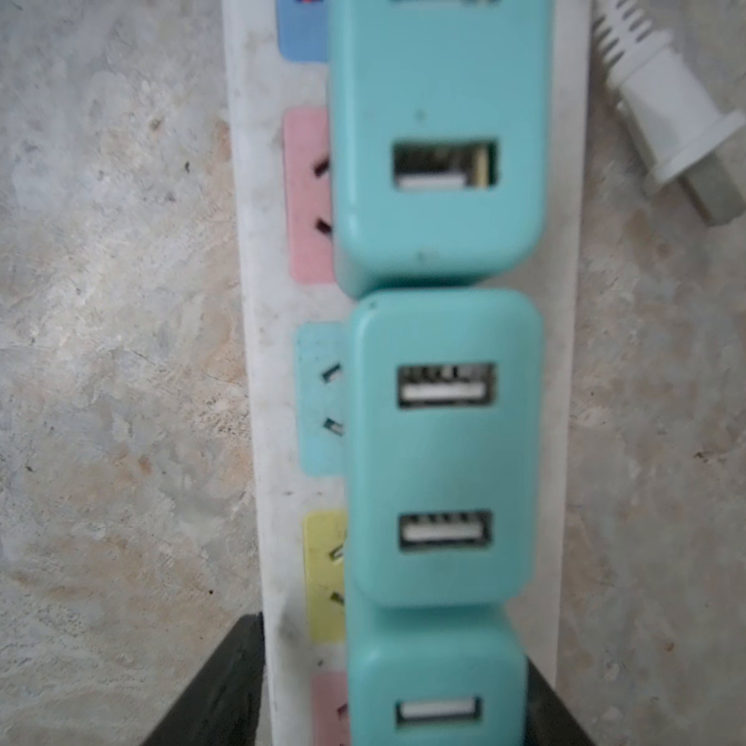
- Gripper needs to face the blue square socket block located at 439,68. What's the shift across and up/down? Use m.
= right: 0.01, then up: 0.10
- From this vantage point, how far off is the blue square socket block located at 439,68? Use m. Digits only.
= 0.05
